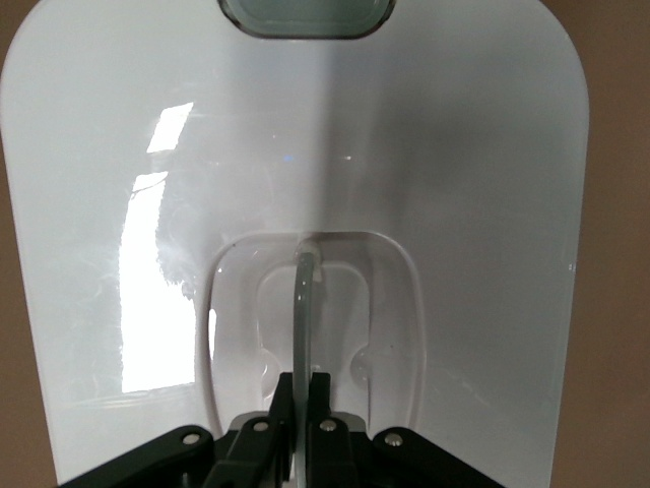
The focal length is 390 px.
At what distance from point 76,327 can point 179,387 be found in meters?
0.055

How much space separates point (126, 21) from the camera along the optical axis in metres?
0.156

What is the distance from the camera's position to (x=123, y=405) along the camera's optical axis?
0.631ft

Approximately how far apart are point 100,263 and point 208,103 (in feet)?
0.288

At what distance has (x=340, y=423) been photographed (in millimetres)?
120

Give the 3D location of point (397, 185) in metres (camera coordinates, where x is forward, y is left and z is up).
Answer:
(0.184, -0.032, 0.029)

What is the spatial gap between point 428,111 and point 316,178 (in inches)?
2.32

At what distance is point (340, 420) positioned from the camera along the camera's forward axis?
4.80 inches

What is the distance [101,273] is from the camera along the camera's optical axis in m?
0.179

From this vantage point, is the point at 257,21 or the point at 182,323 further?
the point at 182,323

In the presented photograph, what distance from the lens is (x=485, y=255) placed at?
19.7 cm

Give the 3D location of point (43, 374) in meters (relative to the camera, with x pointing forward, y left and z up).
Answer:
(0.183, 0.134, -0.059)

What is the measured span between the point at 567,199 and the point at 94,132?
225mm

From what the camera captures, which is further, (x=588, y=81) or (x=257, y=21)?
(x=588, y=81)

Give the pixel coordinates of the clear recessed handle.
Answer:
(305,296)

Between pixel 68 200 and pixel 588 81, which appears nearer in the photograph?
pixel 68 200

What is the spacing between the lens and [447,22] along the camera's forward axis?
0.170 m

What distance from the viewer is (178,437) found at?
109mm
